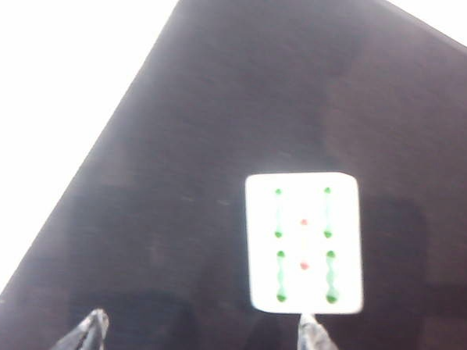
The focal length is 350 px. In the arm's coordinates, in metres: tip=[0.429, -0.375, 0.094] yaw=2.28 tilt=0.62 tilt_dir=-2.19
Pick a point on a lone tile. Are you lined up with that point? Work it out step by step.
Lone tile: at (305, 242)
Where the gripper would land if it went straight down: (228, 295)
Offset right in the image ≈ 0.029 m
Offset up in the image ≈ 0.023 m
Image right, in the arm's axes = (cos(yaw), sin(yaw)) = (cos(2.28), sin(2.28)) = (-0.651, 0.759)
Image up, in the arm's axes = (-sin(yaw), cos(yaw)) = (-0.759, -0.651)
Move = offset right × image right + offset up × image up = 0.029 × (-0.651, 0.759) + 0.023 × (-0.759, -0.651) = (-0.036, 0.007) m
New position = tip + move = (0.429, -0.375) + (-0.036, 0.007) = (0.393, -0.368) m
Distance to move = √((-0.036)² + 0.007²) = 0.037 m
Lined up (within 0.02 m)? 0.037 ≥ 0.02, so no
